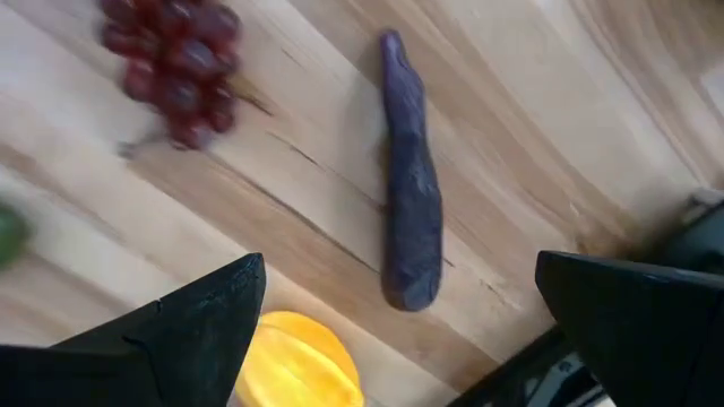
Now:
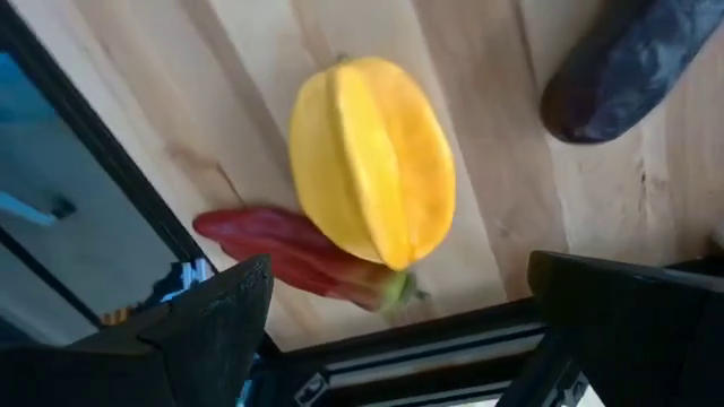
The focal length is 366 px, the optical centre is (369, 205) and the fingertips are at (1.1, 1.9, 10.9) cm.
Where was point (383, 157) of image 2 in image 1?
[288, 382]
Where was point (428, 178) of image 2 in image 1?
[328, 381]
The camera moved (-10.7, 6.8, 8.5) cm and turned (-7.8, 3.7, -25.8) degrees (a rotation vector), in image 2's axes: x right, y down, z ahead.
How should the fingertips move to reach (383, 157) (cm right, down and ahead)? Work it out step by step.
Same point in image 1: (288, 382)
Lens distortion: small
Without the rotation = (288, 382) rotated by (7.8, -3.7, 25.8) degrees = (211, 273)
Shift in x = 211 − 383 = -172 px
Pixels from centre = 211 − 369 = -158 px
Depth = (focal length × move right − pixels from centre × move ahead) ÷ shift = (366 × (-10.7) − (-158) × 8.5) ÷ (-172) = (-3916.2 − (-1343)) ÷ (-172) = -2573.2 ÷ (-172) = 15.0 cm
Right of the camera = (x − centre x) × depth ÷ focal length = (383 − 369) × 15.0 ÷ 366 = 0.6 cm
Down from the camera = (y − centre y) × depth ÷ focal length = (157 − 205) × 15.0 ÷ 366 = -2.0 cm
Offset = (right, down, depth) − fingertips = (0.6, -2.0, 15.0) − (1.1, 1.9, 10.9) = (-0.5, -3.9, 4.1) cm
Between the fingers? no
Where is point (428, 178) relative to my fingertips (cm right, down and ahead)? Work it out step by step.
Same point in image 1: (328, 381)
Lens distortion: small
Without the rotation = (328, 381) rotated by (7.8, -3.7, 25.8) degrees = (248, 288)
Shift in x = 248 − 428 = -180 px
Pixels from centre = 248 − 369 = -121 px
Depth = (focal length × move right − pixels from centre × move ahead) ÷ shift = (366 × (-10.7) − (-121) × 8.5) ÷ (-180) = (-3916.2 − (-1028.5)) ÷ (-180) = -2887.7 ÷ (-180) = 16.0 cm
Right of the camera = (x − centre x) × depth ÷ focal length = (428 − 369) × 16.0 ÷ 366 = 2.6 cm
Down from the camera = (y − centre y) × depth ÷ focal length = (178 − 205) × 16.0 ÷ 366 = -1.2 cm
Offset = (right, down, depth) − fingertips = (2.6, -1.2, 16.0) − (1.1, 1.9, 10.9) = (1.5, -3.1, 5.1) cm
Between the fingers? no
